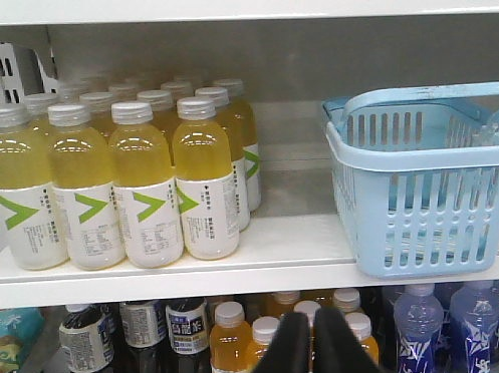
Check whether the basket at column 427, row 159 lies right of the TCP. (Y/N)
Y.

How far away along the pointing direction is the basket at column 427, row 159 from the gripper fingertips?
About 34.0 cm.

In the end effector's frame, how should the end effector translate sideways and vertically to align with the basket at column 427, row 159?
11.5 cm right; 4.1 cm down.

